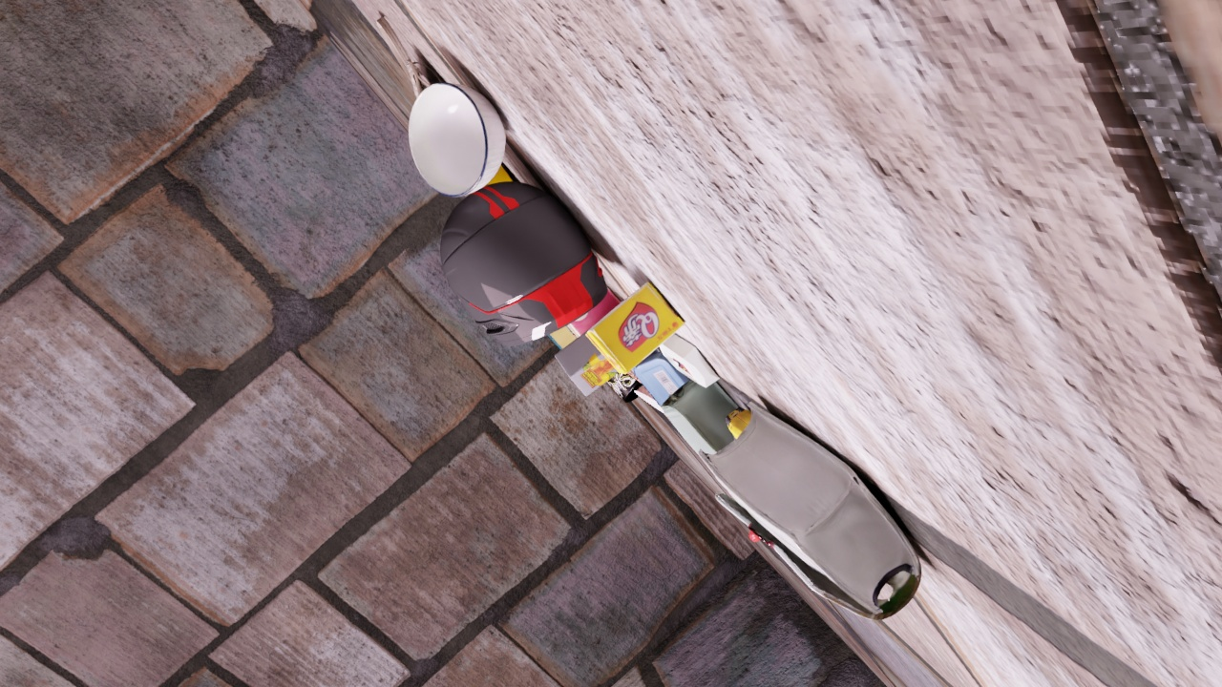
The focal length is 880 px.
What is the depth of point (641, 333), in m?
0.914
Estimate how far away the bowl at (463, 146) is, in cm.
94.1
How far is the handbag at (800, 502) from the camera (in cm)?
80.7
